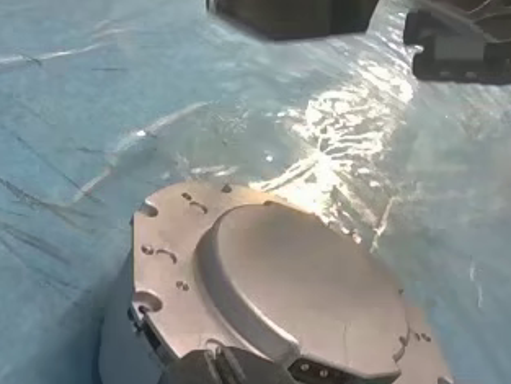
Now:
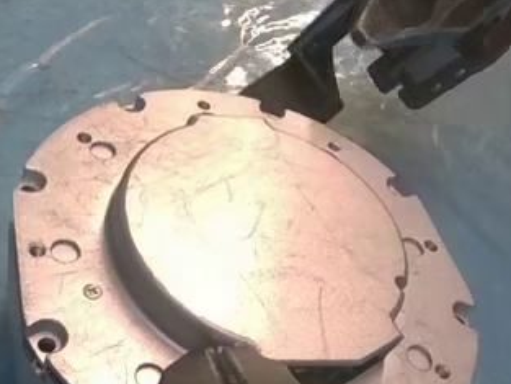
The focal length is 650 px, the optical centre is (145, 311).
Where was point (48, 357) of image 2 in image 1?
moved
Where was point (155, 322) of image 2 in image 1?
moved
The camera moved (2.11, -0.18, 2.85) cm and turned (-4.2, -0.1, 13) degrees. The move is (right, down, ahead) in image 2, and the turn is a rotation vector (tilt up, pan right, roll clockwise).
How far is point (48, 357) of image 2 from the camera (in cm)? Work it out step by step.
In image 1: it moved, so can't triangulate
Depth ≈ 10.1 cm
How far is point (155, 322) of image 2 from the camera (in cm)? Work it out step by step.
In image 1: it moved, so can't triangulate
Depth ≈ 10.9 cm
